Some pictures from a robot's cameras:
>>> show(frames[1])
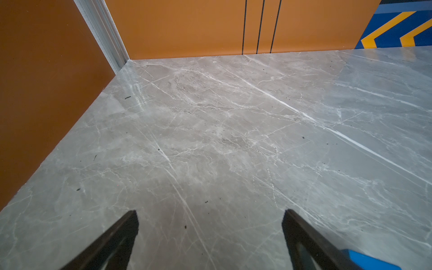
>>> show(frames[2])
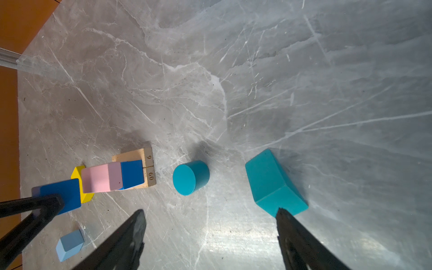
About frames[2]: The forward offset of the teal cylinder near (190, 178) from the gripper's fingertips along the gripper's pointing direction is 5.5 cm.
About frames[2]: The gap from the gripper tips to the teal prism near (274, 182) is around 6.0 cm.
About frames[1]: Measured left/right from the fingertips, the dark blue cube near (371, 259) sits 11.1 cm to the right.
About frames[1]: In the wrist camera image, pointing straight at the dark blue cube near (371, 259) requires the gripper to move down.
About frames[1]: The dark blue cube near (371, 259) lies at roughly 10.4 cm from the camera.
